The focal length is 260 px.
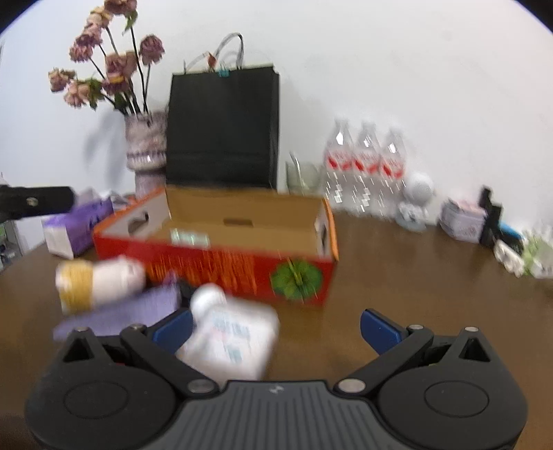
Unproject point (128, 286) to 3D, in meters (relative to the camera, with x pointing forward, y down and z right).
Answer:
(0.258, 0.042, -0.171)

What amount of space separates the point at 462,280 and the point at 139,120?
752 mm

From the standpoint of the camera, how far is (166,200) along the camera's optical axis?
49.4 centimetres

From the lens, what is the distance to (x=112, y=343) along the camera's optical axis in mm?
73

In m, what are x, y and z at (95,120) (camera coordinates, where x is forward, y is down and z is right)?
(0.632, -0.439, -0.624)

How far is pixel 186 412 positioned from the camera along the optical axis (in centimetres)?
4.5

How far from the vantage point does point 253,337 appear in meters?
0.200

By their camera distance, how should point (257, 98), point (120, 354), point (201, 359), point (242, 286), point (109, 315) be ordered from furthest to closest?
point (257, 98) > point (242, 286) > point (109, 315) > point (201, 359) > point (120, 354)

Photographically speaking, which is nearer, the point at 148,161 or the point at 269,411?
the point at 269,411

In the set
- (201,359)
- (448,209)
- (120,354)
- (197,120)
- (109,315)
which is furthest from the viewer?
(448,209)

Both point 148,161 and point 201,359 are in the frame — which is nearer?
point 201,359

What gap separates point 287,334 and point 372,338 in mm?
158

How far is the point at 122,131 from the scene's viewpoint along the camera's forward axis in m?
0.638

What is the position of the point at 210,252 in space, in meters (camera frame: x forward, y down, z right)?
(0.277, 0.004, -0.074)

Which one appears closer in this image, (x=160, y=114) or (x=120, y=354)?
(x=120, y=354)

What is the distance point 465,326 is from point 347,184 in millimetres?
399

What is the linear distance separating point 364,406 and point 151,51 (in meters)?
0.614

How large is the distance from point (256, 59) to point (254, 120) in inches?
7.98

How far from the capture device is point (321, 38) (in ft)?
1.459

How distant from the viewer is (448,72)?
1.345ft

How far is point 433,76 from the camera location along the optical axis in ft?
1.401

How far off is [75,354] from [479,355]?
0.139 meters

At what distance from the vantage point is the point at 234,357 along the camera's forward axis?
18.2 centimetres
